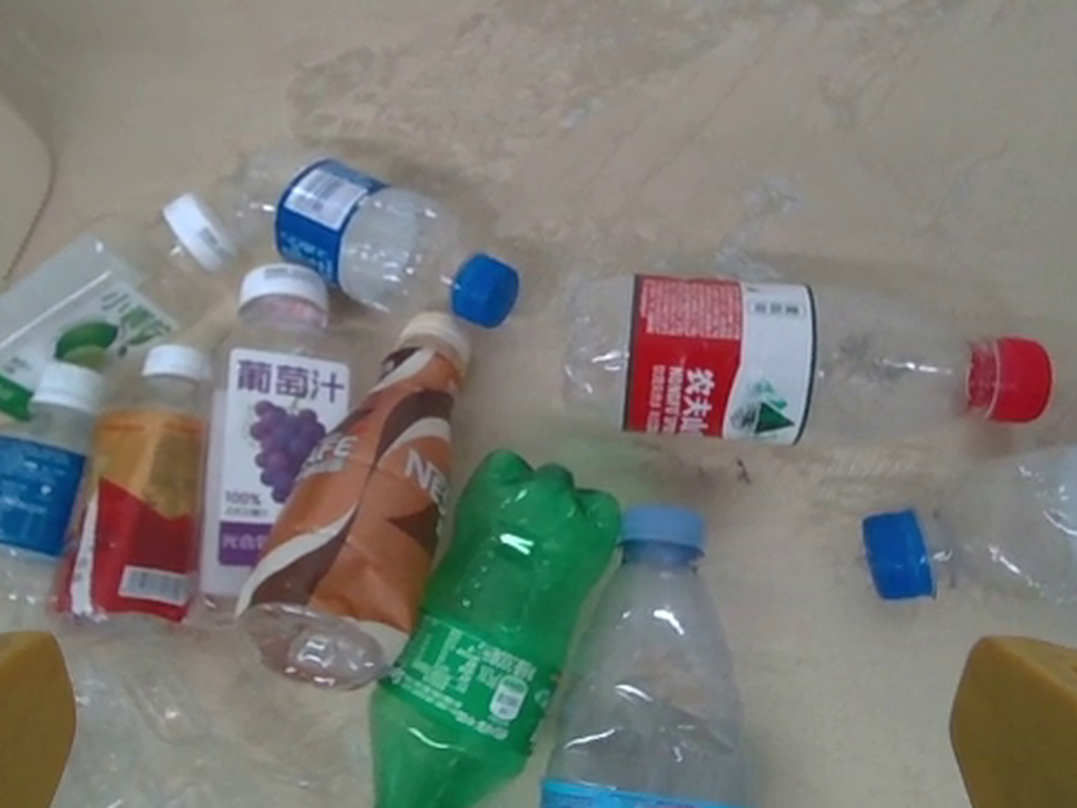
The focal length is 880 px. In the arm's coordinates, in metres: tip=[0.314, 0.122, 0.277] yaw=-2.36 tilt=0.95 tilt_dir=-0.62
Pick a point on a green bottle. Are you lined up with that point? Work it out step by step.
Green bottle: pixel (457, 708)
Going straight down, the gripper lands at: (669, 755)
Offset right in the picture ≈ -0.069 m
Offset up in the picture ≈ 0.015 m
Picture right, in the arm's axes = (cos(yaw), sin(yaw)) = (cos(-2.36), sin(-2.36)) = (-0.710, -0.704)
Picture up, in the arm's axes = (-sin(yaw), cos(yaw)) = (0.704, -0.710)
Move = offset right × picture right + offset up × picture up = -0.069 × (-0.710, -0.704) + 0.015 × (0.704, -0.710) = (0.060, 0.038) m
Goal = tip + move = (0.314, 0.122) + (0.060, 0.038) = (0.374, 0.160) m
Length of the move = √(0.060² + 0.038²) = 0.071 m
Lined up (within 0.02 m)? 0.071 ≥ 0.02, so no
